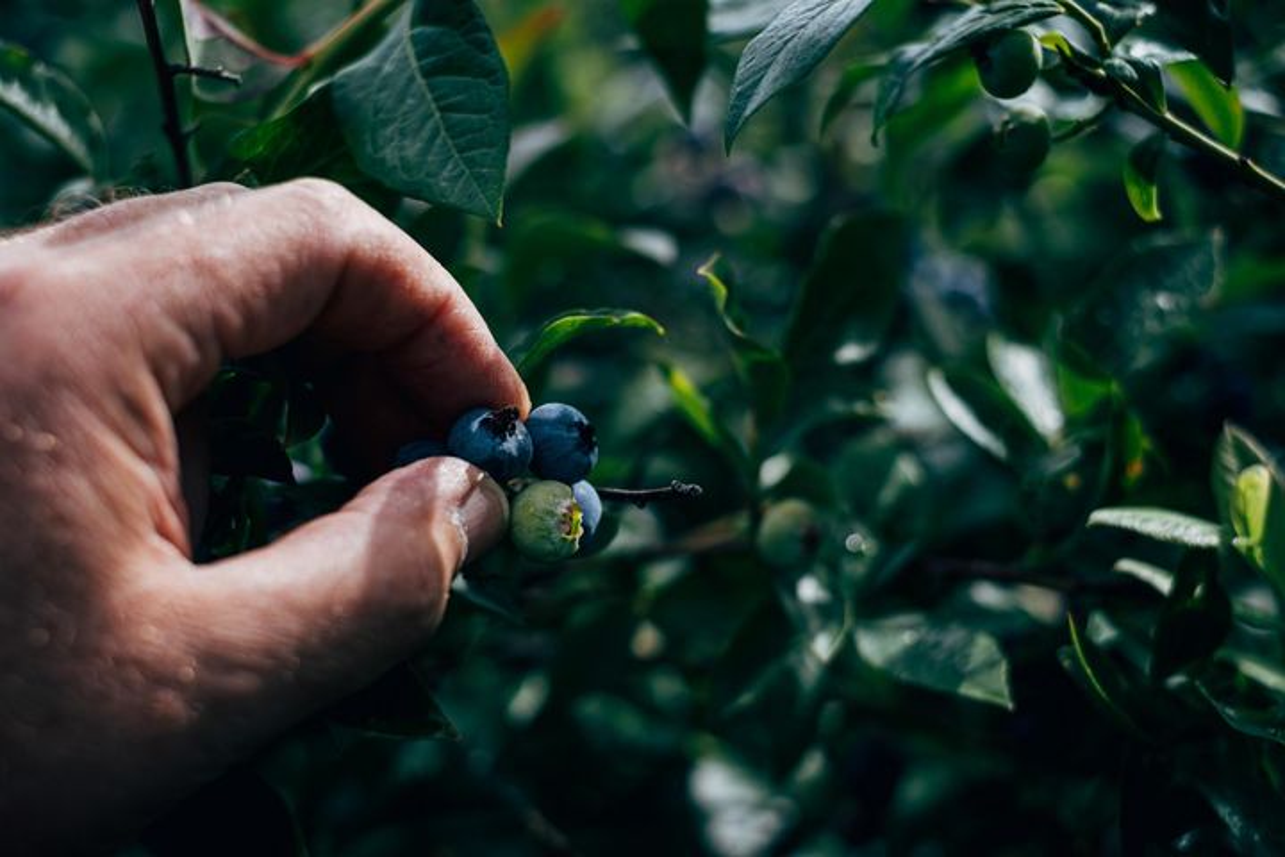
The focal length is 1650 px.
The blueberry at <491, 441> lies at roughly 10.2 in from the camera.
The berry cluster sits 10.6 in from the camera.
The berry cluster at <536, 452> and the blueberry at <491, 441> are 0.5 in apart.
The straight-line distance between point <375, 547> and point <1155, 395> is 9.3 in.
Point <1155, 395> sits 15.9 in from the camera.
From the viewpoint of this photo, point <179, 729> is 9.0 in away.
Point <268, 231> sits 9.4 in from the camera.
The distance separating point <268, 231> and point <179, 729> is roughly 2.8 in.
